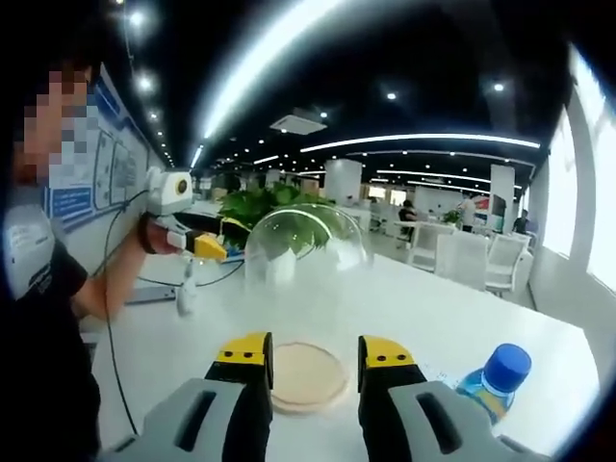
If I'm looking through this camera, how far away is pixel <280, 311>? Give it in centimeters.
approximately 47.7 cm

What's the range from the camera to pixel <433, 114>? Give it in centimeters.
approximately 255.3 cm

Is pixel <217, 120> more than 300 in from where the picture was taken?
no

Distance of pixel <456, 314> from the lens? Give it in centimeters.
approximately 47.3 cm

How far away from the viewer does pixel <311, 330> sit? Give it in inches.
approximately 16.3 in

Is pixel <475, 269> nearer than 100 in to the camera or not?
yes

